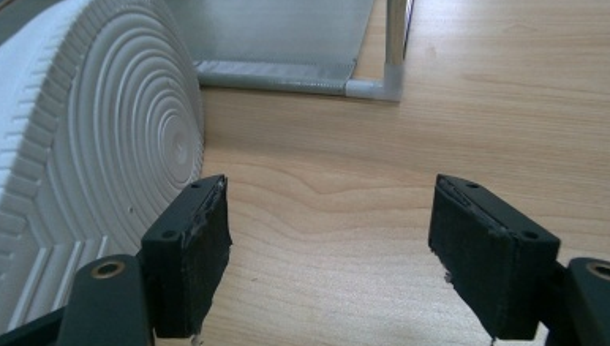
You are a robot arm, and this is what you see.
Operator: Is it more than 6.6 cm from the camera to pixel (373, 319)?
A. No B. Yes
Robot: B
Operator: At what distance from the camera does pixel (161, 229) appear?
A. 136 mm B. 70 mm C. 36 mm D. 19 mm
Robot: B
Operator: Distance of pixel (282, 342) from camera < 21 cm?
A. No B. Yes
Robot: B
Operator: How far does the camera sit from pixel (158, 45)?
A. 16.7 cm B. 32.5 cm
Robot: A
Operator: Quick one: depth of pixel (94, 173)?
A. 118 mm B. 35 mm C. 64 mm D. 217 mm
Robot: A
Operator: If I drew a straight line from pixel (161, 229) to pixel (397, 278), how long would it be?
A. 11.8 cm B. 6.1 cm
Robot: A
